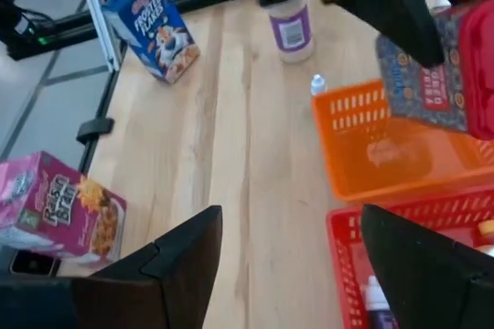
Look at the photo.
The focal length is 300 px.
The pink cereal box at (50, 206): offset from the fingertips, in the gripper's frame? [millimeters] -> The hand-frame displacement from the fingertips to the pink cereal box at (50, 206) is 195 mm left, 66 mm down and 130 mm forward.
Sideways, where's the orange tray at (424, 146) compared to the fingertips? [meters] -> Should be 0.148 m right.
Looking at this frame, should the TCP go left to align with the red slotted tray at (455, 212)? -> Nope.
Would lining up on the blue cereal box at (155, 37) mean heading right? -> Nope.
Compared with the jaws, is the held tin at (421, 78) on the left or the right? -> Right!
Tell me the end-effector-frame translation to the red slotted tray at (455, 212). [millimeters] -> You'd move 138 mm right, 58 mm down and 106 mm forward.
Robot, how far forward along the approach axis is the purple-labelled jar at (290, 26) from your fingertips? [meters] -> 0.286 m forward.
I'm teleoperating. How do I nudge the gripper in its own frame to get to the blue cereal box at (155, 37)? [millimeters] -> In the end effector's own frame, reaching the blue cereal box at (155, 37) takes a move of 153 mm left, 78 mm up and 328 mm forward.
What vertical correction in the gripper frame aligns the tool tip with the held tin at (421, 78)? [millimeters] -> In the gripper frame, the vertical correction needed to align with the held tin at (421, 78) is 43 mm up.
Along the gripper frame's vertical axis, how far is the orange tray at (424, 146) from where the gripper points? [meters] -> For the arm to point straight at the orange tray at (424, 146), its up/down shift in the gripper's own frame is 0.028 m down.
